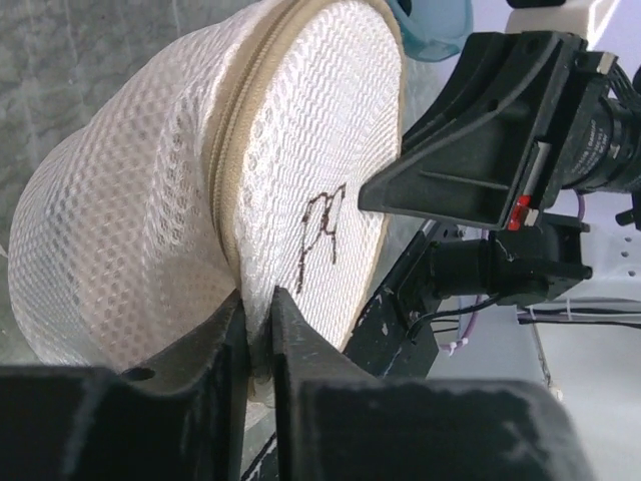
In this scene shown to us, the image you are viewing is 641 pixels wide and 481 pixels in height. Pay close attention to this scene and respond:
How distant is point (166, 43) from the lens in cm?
27.3

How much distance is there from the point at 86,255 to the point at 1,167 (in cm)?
11.6

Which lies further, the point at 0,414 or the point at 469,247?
the point at 469,247

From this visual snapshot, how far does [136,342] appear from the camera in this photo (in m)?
0.120

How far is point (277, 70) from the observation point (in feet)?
0.355

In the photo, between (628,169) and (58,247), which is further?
(628,169)

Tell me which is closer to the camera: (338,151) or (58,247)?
(58,247)

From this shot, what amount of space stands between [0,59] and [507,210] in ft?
0.878

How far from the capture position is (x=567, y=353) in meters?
0.897

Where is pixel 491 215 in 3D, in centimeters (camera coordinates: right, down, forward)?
(9.1, -1.3, 24.1)

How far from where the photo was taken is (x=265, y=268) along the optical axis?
0.123 meters

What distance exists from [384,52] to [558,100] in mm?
121

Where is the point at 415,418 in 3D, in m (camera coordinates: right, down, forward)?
(0.007, 0.013, 0.033)

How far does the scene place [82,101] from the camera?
22.5cm

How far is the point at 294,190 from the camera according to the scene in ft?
0.430

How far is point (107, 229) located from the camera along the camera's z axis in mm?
118

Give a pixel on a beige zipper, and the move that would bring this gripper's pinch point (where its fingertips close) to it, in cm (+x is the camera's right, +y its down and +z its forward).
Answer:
(228,140), offset (-0.3, -4.3, -4.2)

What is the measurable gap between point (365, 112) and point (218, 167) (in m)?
0.075
